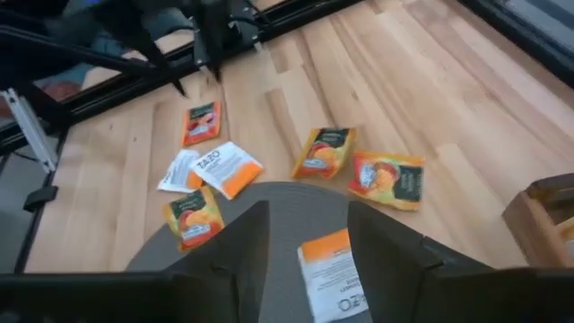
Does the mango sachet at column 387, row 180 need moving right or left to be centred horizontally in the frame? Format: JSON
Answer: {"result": "left"}
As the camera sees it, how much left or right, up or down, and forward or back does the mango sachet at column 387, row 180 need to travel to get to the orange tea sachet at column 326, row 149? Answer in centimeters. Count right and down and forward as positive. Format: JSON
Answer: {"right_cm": -6.0, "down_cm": -3.5, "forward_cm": 4.1}
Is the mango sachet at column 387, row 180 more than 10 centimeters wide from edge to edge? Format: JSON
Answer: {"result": false}
